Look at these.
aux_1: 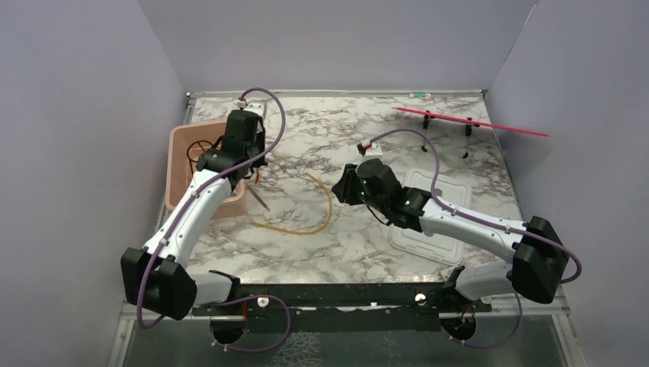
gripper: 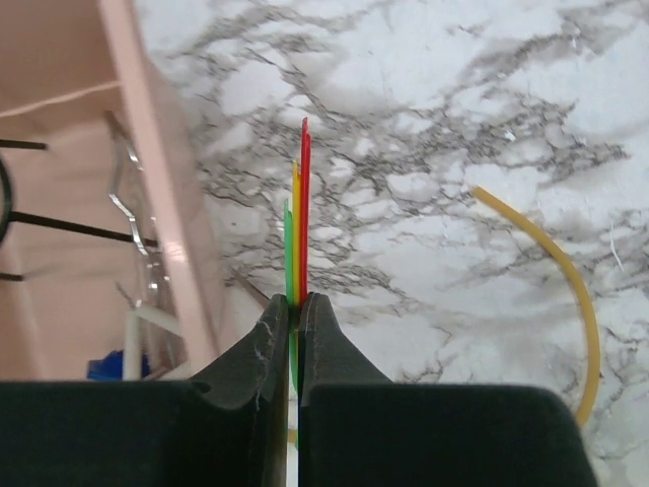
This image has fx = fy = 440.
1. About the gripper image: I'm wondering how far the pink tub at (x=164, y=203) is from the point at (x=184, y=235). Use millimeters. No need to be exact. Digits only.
16
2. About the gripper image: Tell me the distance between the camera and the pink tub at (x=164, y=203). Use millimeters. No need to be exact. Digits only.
197
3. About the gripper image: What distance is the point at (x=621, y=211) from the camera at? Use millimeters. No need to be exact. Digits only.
332
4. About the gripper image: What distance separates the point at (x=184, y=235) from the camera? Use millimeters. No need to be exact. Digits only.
199
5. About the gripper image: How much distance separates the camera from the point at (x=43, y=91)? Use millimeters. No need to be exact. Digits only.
294
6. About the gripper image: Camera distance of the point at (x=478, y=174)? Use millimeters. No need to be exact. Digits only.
336
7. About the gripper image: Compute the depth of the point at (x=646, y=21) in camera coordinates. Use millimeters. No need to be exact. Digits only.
333
